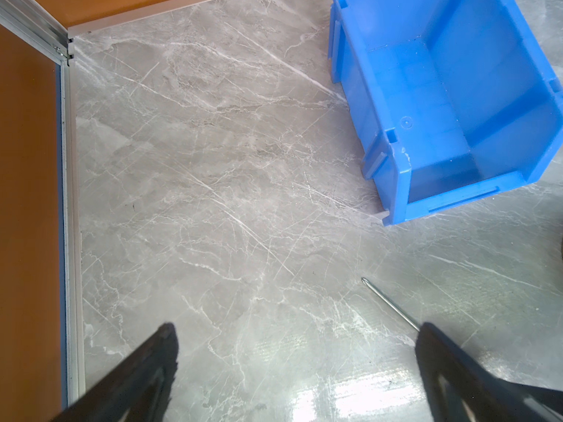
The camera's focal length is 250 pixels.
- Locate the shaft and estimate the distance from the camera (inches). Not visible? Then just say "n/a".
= <390, 304>, 12 inches
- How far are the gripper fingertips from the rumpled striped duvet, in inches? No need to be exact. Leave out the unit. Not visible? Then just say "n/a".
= n/a
